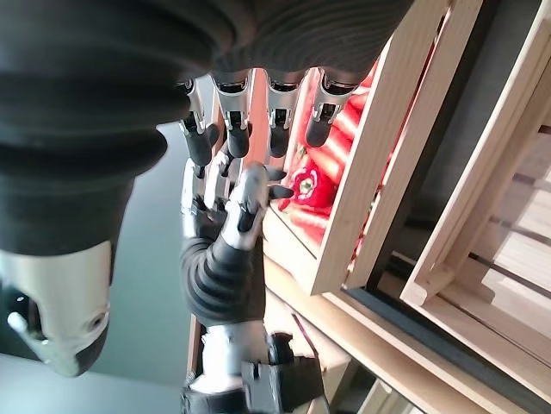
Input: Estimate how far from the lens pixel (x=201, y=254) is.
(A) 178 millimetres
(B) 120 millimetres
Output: A
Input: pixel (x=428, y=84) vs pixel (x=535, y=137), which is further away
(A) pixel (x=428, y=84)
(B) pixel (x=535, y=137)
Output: B
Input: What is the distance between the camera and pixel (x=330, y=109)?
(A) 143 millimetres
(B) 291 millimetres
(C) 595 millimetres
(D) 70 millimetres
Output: A
